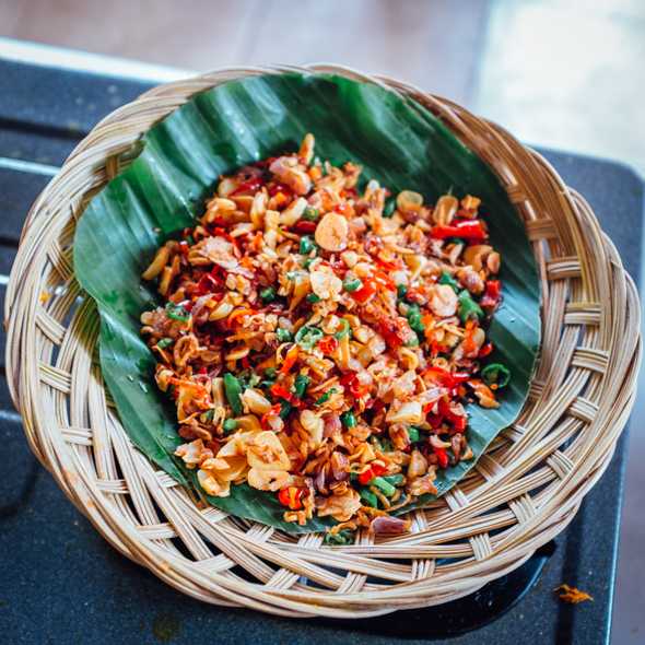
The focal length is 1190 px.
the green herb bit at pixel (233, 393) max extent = 0.016 metres
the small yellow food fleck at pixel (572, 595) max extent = 0.015 metres
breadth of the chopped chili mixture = 0.125 metres
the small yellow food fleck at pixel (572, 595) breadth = 0.006 metres
